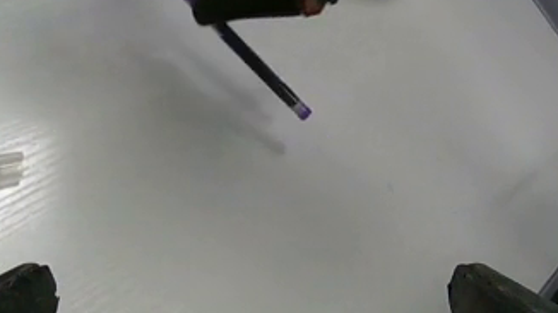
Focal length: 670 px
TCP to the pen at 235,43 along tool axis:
10.8 in.
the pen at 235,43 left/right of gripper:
Left.
